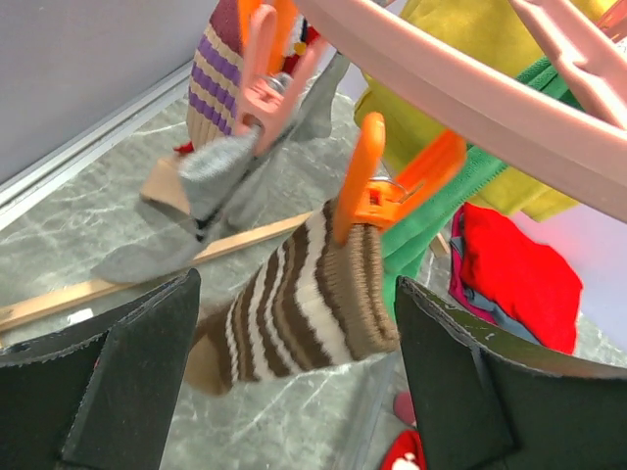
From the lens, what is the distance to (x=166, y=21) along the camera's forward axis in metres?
0.472

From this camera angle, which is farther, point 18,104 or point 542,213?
point 542,213

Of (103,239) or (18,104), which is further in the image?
(103,239)

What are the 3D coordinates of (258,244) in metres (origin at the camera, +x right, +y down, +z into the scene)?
(-0.070, 0.009, 0.501)

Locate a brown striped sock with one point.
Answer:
(304, 304)

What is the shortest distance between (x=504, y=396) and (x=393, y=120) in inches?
17.57

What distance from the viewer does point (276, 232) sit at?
18.94 inches

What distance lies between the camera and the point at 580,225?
0.708 meters

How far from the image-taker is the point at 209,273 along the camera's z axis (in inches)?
17.79

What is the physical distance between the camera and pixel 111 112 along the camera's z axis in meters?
0.480

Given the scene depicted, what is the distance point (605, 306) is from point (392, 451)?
2.084ft

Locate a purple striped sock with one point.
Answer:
(216, 81)

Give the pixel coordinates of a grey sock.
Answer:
(212, 165)

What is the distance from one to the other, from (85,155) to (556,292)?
31.38 inches

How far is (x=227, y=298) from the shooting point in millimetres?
452

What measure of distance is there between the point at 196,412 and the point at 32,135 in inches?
12.94

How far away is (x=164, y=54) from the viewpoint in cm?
51.4

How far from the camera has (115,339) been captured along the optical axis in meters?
0.087

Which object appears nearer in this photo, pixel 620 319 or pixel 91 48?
pixel 91 48

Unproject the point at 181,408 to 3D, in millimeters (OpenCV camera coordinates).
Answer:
(-131, 172, 382)
